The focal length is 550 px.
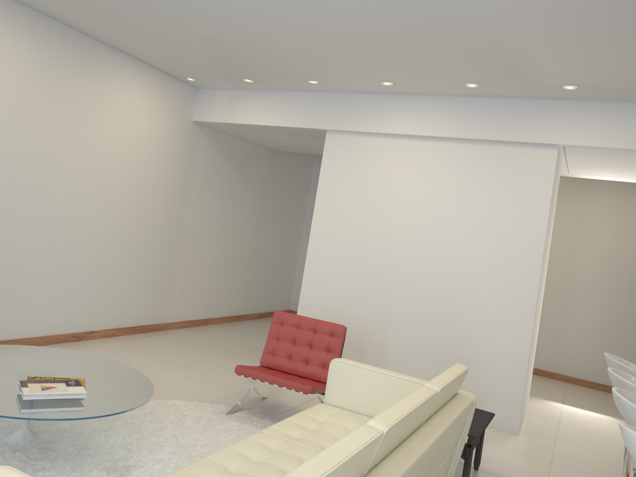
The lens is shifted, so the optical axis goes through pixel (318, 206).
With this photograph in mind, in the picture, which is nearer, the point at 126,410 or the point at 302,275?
the point at 126,410

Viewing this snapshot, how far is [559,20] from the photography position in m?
3.60

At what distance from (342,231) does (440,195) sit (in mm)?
1160

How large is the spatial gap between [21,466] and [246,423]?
1676 mm

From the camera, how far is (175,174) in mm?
7022

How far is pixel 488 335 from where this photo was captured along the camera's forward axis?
5.35 meters

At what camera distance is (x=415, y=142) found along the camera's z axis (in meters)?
5.90

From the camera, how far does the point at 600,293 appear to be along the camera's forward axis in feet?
26.3

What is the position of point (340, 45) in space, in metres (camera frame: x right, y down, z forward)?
(0.19, -1.38, 4.72)

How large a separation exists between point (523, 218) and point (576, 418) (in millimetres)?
2526

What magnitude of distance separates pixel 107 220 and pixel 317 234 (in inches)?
92.4

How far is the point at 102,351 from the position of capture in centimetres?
573

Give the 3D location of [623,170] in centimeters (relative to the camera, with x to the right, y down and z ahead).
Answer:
(329, -38, 592)

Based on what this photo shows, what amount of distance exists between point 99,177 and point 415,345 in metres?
3.81

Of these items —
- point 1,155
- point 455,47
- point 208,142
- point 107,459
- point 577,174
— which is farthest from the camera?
point 208,142

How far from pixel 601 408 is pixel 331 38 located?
5.58m

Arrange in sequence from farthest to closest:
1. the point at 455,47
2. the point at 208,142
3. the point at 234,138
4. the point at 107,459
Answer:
1. the point at 234,138
2. the point at 208,142
3. the point at 455,47
4. the point at 107,459

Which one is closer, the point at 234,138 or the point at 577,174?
the point at 577,174

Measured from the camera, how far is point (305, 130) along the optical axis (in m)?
6.60

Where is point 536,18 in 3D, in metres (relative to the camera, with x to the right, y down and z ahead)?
(1.45, -1.24, 3.63)

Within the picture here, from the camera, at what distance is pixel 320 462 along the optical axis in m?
1.57

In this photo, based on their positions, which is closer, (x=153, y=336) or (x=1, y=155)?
(x=1, y=155)

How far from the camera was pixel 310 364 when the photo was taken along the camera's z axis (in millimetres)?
4736
